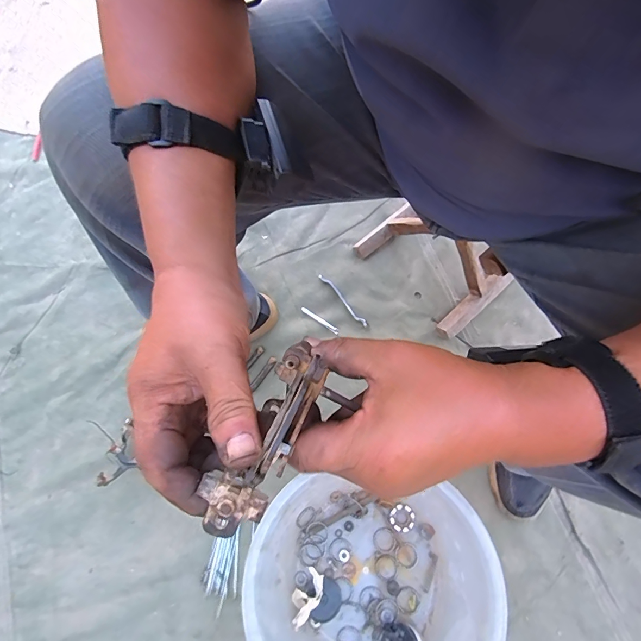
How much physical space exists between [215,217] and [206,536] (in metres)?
0.57

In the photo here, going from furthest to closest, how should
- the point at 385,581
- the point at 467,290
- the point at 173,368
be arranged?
1. the point at 467,290
2. the point at 385,581
3. the point at 173,368

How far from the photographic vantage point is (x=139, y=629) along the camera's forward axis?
1.909ft

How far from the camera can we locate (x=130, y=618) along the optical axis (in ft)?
1.93

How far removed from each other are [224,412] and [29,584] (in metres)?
0.69

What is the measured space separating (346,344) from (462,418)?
0.08m

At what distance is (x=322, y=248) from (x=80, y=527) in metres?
0.65

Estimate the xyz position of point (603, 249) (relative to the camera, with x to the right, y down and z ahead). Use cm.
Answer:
(23.4, -5.9, 31.7)

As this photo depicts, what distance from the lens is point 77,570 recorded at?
0.61m

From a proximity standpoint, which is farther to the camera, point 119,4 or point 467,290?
point 467,290

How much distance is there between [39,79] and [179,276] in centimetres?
117.2

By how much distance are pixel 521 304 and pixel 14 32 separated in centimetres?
141.0

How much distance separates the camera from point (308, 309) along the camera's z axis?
75.4 cm

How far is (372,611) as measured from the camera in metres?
0.59

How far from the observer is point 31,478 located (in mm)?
652

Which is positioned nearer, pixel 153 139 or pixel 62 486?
pixel 153 139

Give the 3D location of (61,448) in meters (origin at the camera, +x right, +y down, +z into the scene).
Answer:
(-0.451, 0.224, 0.670)

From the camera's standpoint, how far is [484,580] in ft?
1.75

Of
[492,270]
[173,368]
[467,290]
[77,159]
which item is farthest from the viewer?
[467,290]

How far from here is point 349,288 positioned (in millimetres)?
761

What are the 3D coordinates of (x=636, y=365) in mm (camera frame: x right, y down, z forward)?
(164, 24, 200)

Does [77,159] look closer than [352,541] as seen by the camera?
Yes

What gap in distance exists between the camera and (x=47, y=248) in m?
0.82
